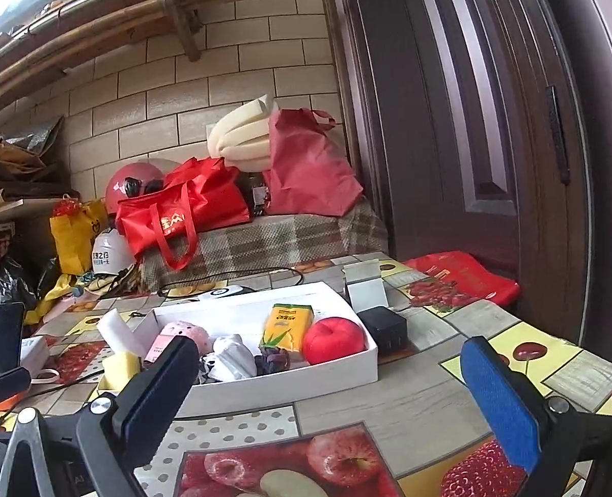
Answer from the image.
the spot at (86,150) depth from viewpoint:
1038 mm
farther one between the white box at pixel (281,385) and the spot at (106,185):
The spot at (106,185)
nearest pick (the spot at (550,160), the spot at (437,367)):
The spot at (437,367)
